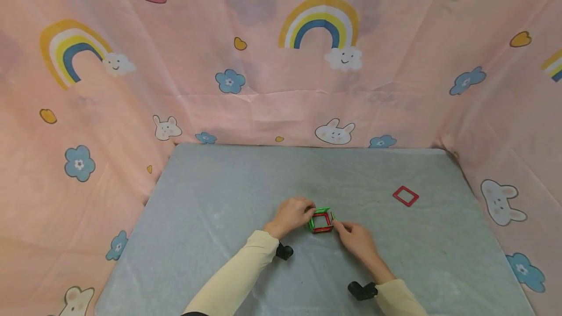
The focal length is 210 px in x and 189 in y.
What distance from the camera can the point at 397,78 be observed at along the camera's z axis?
0.554 m

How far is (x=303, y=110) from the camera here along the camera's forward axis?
655 millimetres

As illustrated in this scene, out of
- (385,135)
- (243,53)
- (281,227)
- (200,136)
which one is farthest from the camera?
(200,136)

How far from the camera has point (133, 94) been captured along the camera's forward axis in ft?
2.052

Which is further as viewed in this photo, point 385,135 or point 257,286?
point 385,135

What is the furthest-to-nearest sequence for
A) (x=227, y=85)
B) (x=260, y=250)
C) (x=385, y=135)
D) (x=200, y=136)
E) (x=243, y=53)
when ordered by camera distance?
(x=200, y=136) > (x=385, y=135) > (x=227, y=85) > (x=243, y=53) > (x=260, y=250)

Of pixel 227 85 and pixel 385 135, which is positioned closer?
pixel 227 85

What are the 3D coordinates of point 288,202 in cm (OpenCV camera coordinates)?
(4.0, 12.6, 53.9)

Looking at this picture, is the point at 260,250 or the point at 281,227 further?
the point at 281,227

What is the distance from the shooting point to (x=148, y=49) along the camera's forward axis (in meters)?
0.563

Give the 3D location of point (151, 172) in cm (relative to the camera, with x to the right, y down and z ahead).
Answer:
(-41.7, 5.7, 72.9)

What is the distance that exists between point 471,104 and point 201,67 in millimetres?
745

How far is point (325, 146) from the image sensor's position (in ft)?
2.493

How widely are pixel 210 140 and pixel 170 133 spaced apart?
0.517 ft

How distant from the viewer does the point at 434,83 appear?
1.816ft

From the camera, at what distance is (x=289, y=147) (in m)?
0.783

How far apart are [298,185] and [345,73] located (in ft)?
1.258

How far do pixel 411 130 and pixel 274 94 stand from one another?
461 millimetres

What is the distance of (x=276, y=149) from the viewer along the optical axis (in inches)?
30.94

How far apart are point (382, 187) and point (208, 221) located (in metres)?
0.548

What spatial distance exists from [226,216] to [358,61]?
59.3cm

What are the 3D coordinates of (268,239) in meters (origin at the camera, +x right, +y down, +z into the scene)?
(-0.009, 0.197, 0.460)

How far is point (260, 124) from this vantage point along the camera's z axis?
0.714 meters
